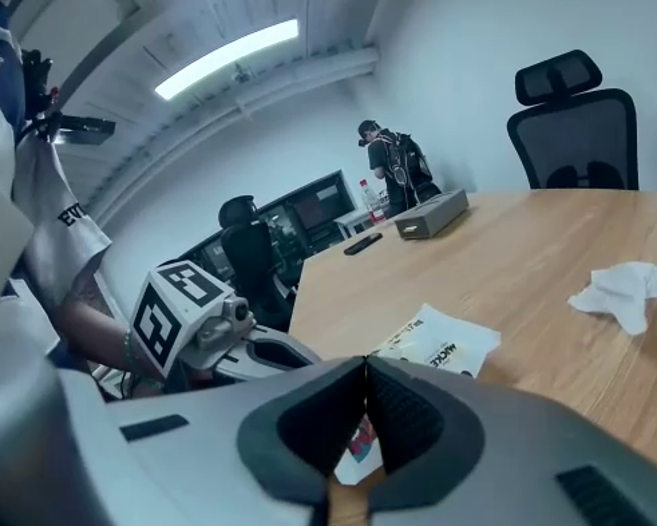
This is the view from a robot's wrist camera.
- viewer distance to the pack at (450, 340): 153mm
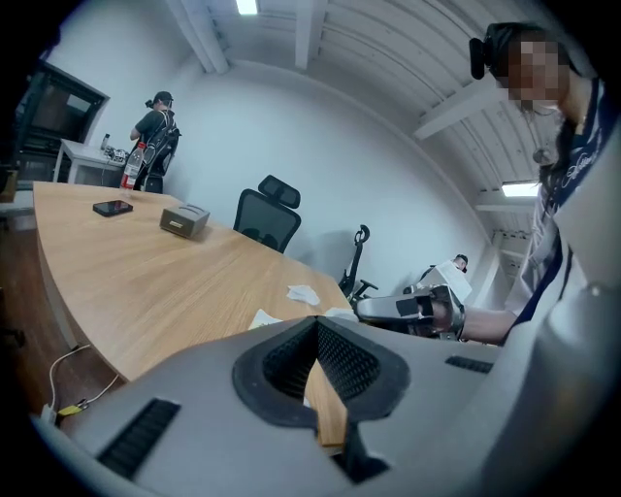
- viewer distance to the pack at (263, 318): 277mm
